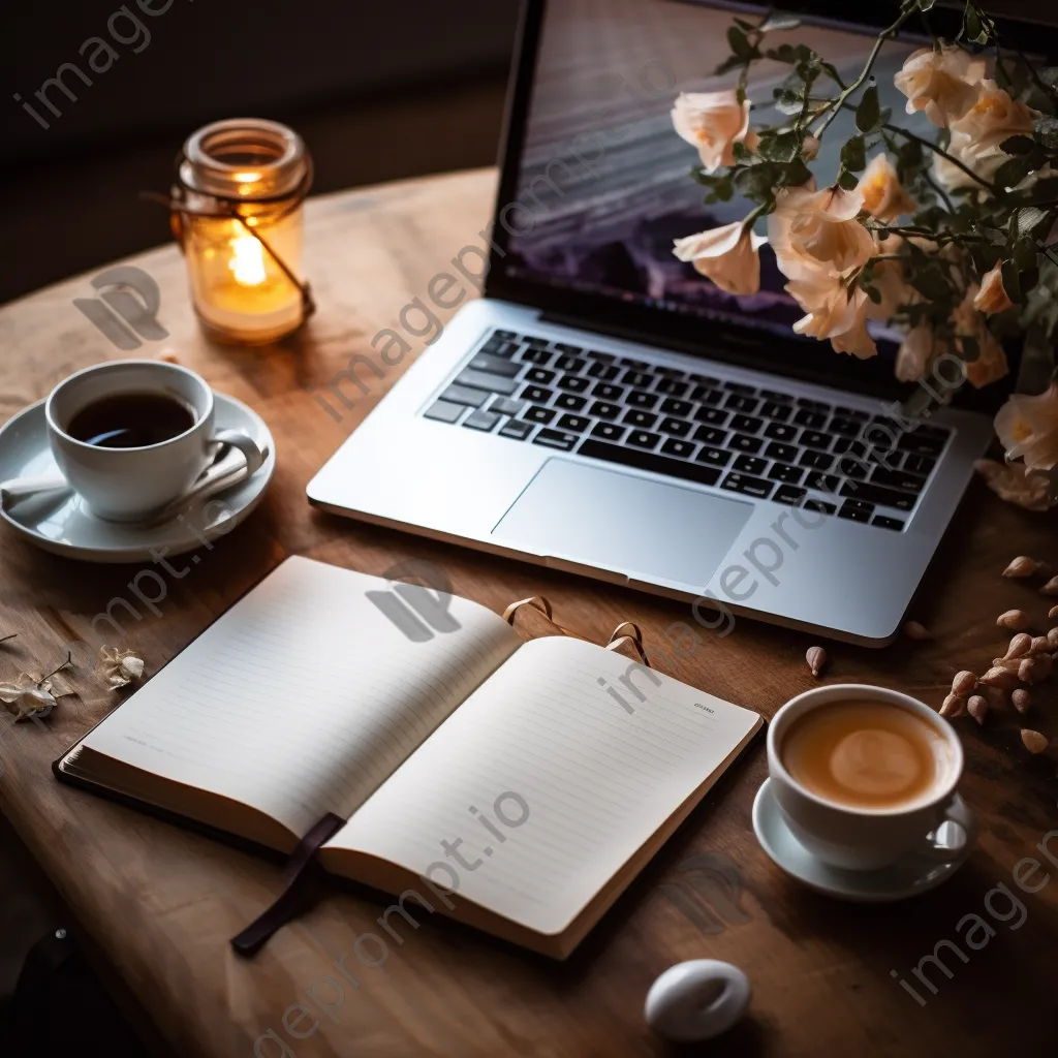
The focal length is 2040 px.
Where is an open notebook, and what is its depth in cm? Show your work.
Location: (422, 748)
Opposite edges: (115, 711), (702, 796)
Size in the image = sqrt((702 - 115)^2 + (796 - 711)^2) = 593 px
Real size: about 26.1 cm
Distance from the camera = focal length * real size / size in the image = 2040 * 26.1 / 593 = 89.8 cm
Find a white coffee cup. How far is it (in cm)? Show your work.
Location: (146, 464)
Opposite edges: (49, 436), (258, 446)
Size in the image = sqrt((258 - 49)^2 + (446 - 436)^2) = 209 px
Real size: about 10.3 cm
Distance from the camera = focal length * real size / size in the image = 2040 * 10.3 / 209 = 100.5 cm
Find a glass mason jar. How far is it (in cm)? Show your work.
Location: (244, 227)
Opposite edges: (239, 118), (250, 344)
Size in the image = sqrt((250 - 239)^2 + (344 - 118)^2) = 226 px
Real size: about 12.9 cm
Distance from the camera = focal length * real size / size in the image = 2040 * 12.9 / 226 = 116.4 cm
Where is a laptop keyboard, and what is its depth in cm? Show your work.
Location: (694, 428)
Opposite edges: (457, 377), (927, 478)
Size in the image = sqrt((927 - 457)^2 + (478 - 377)^2) = 481 px
Real size: about 25.3 cm
Distance from the camera = focal length * real size / size in the image = 2040 * 25.3 / 481 = 107.3 cm
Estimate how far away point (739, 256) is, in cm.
95.6
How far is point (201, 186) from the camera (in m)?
1.136
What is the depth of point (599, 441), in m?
1.071
